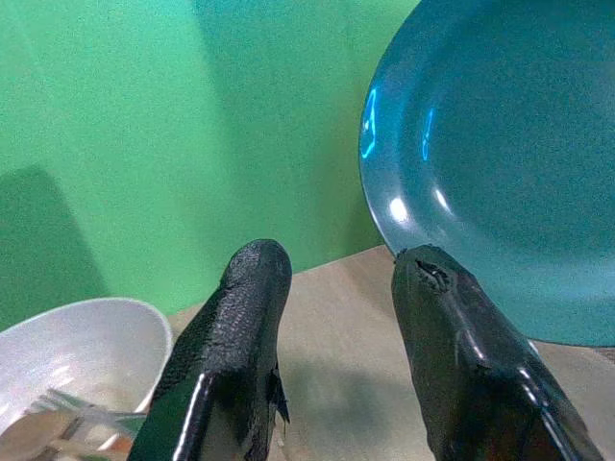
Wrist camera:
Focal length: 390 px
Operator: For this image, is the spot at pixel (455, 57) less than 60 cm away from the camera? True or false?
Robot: True
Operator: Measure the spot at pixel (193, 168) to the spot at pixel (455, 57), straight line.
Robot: 24.5 cm
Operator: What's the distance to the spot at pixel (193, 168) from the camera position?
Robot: 37.4 cm
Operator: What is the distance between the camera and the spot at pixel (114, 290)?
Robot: 38.4 cm
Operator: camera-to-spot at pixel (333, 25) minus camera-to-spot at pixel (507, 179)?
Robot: 11.7 cm
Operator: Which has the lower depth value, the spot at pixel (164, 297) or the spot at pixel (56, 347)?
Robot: The spot at pixel (56, 347)
